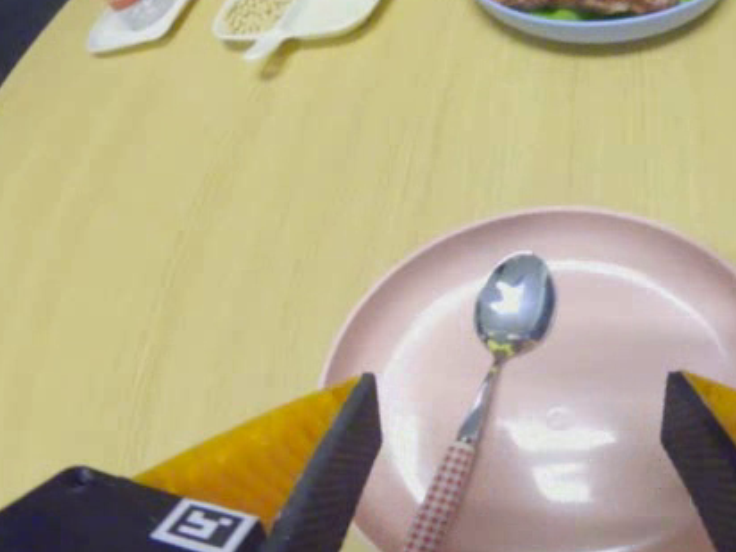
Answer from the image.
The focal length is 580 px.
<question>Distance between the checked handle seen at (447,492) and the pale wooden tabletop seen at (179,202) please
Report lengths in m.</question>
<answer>Roughly 0.273 m</answer>
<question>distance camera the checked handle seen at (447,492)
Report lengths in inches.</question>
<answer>Roughly 8.5 in</answer>
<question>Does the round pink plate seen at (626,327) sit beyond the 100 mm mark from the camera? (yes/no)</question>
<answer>Yes</answer>
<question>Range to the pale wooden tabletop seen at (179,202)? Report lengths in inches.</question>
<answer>Roughly 15.0 in</answer>
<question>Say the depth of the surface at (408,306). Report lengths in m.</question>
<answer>Roughly 0.270 m</answer>
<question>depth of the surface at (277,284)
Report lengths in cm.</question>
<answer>Roughly 32.5 cm</answer>
